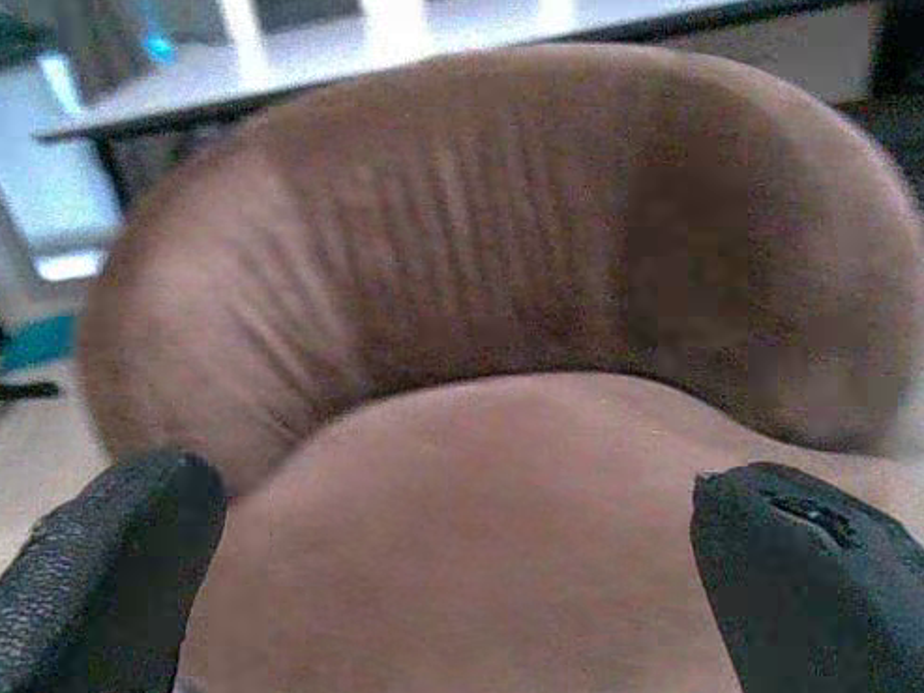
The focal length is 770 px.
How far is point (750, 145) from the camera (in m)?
0.71
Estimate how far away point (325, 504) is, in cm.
76.9
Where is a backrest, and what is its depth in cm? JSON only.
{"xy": [490, 231], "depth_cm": 85.8}
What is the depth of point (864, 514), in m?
0.08
